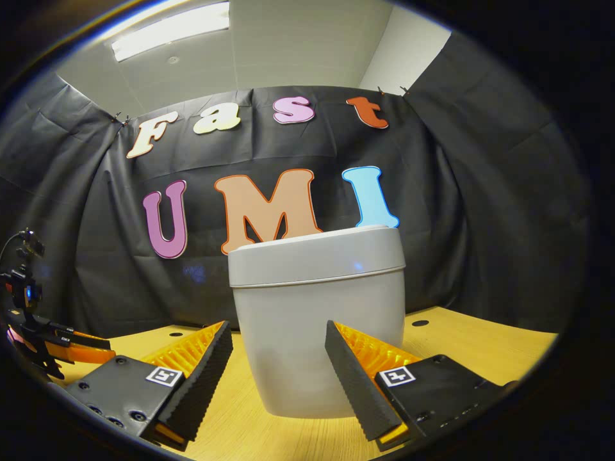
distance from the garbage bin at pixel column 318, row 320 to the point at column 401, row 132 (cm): 102.9
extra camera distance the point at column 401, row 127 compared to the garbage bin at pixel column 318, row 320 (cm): 65.8
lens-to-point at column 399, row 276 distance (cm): 19.0
